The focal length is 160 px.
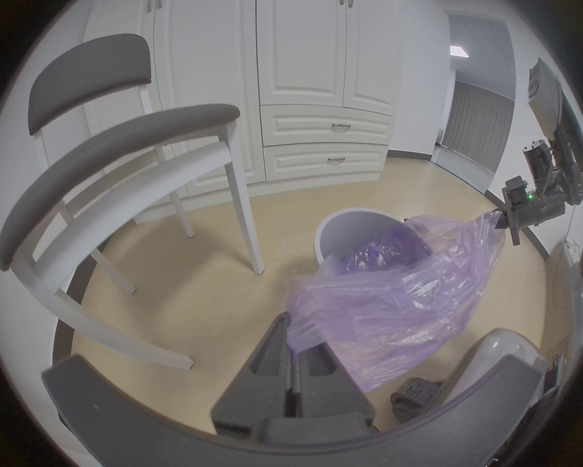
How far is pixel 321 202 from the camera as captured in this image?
31.16 inches

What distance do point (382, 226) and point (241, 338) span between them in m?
0.431

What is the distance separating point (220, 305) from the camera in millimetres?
406

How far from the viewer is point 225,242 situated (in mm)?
589

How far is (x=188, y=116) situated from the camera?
13.2cm

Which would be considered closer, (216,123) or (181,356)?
(216,123)

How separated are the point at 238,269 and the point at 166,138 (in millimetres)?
436

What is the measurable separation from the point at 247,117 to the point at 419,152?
2210 millimetres

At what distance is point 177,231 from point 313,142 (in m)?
0.781

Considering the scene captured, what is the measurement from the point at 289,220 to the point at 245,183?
403 millimetres

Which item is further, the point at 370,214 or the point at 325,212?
the point at 325,212

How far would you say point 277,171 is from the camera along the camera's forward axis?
0.767 meters

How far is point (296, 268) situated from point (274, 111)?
2.092ft

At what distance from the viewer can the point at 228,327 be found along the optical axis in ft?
1.180

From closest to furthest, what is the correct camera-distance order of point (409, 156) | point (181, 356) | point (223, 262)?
point (181, 356) → point (223, 262) → point (409, 156)

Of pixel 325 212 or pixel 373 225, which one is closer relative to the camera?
pixel 373 225

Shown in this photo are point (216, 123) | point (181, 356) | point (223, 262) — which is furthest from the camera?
point (223, 262)

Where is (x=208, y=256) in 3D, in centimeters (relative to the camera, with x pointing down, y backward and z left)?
(8.0, -53.9, 30.8)

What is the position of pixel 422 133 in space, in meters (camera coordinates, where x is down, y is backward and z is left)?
(-1.251, -1.364, -1.623)

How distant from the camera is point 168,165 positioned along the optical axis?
15.7 cm

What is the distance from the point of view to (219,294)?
0.430 meters

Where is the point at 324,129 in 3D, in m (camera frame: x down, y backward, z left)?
(-0.508, -0.670, -0.159)

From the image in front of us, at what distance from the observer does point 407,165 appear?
1364mm
